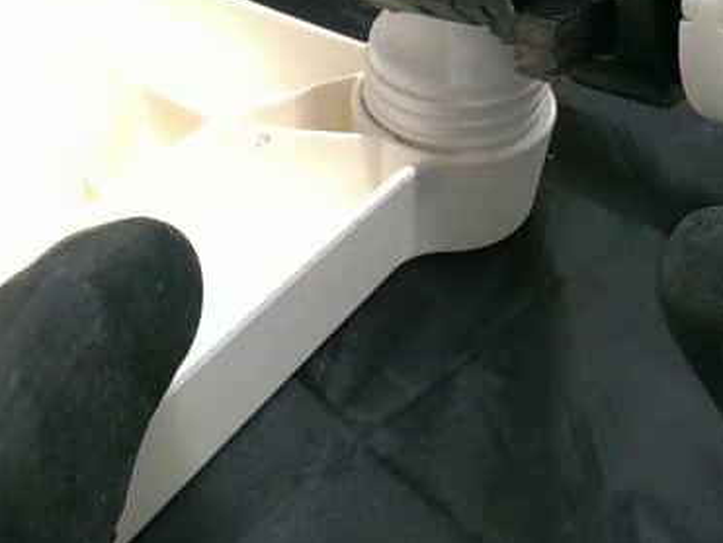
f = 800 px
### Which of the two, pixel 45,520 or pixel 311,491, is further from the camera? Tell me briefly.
That would be pixel 311,491.

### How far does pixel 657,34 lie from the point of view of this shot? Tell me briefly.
That's 5.0 inches.

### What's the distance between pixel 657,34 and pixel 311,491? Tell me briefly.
My estimate is 5.0 inches.

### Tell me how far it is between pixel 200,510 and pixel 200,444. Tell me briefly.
The distance is about 0.7 inches.

